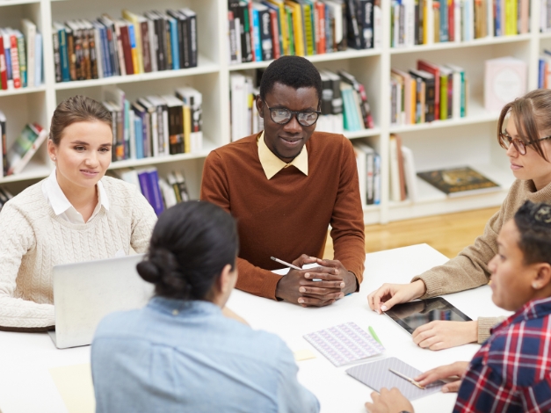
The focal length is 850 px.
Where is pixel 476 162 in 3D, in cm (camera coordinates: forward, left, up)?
(476, -113, 25)

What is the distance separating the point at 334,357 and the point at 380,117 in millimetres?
2500

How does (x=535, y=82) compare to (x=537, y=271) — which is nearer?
(x=537, y=271)

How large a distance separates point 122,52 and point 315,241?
1601 mm

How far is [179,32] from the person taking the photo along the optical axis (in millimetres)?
3762

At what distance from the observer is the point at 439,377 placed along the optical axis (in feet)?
5.69

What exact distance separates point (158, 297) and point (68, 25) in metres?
2.56

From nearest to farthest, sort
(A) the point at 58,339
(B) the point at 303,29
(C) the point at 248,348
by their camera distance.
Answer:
1. (C) the point at 248,348
2. (A) the point at 58,339
3. (B) the point at 303,29

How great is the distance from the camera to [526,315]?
143 cm

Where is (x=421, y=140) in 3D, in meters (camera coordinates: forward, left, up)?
(4.62, -0.80, 0.36)

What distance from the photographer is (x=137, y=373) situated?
4.42 feet

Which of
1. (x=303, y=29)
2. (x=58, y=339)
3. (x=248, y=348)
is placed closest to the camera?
(x=248, y=348)

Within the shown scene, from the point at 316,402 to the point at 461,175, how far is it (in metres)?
3.22

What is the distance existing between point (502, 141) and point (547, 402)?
96 centimetres

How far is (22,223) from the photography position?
2.13m

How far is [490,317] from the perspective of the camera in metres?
1.92

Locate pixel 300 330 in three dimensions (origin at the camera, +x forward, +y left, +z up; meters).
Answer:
(2.00, -0.06, -0.29)

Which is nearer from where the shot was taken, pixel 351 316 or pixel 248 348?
pixel 248 348

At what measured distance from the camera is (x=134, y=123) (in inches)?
150

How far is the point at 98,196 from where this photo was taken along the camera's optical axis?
7.35 ft

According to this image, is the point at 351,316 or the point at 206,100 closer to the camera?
the point at 351,316

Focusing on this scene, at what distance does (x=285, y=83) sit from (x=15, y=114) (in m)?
2.02

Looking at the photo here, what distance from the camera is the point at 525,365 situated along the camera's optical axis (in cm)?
139
